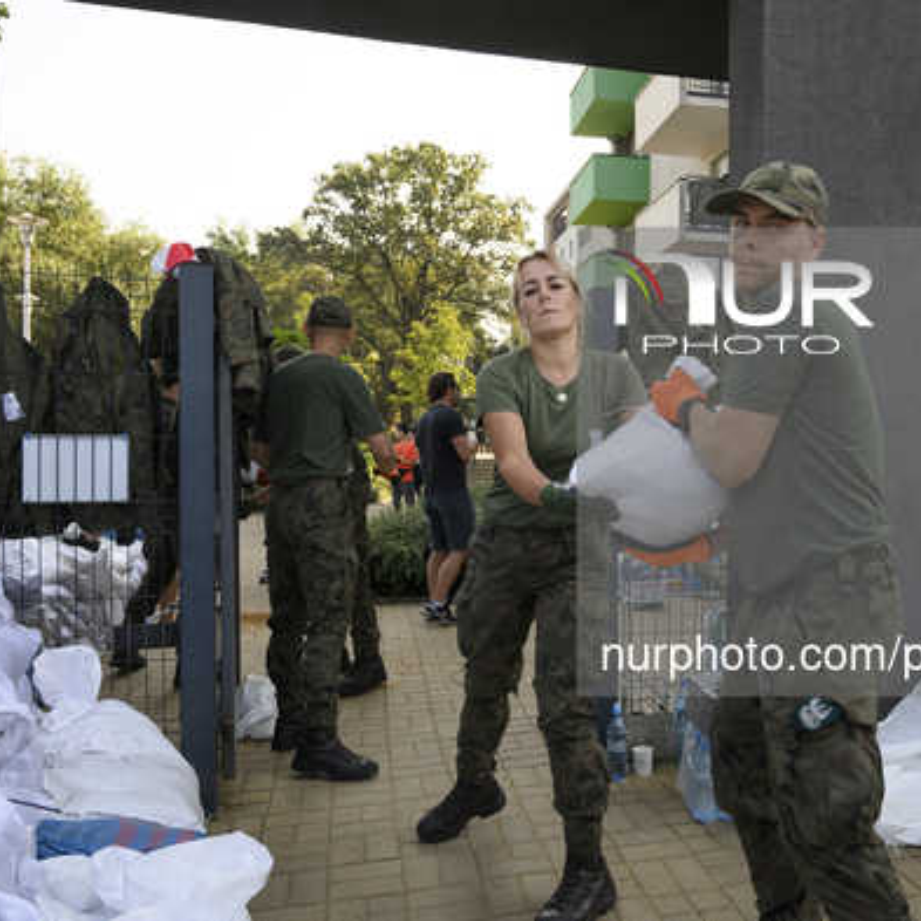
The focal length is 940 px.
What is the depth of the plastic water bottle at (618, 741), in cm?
448.8
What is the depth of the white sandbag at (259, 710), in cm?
518.8
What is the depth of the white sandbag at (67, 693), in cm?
382.6
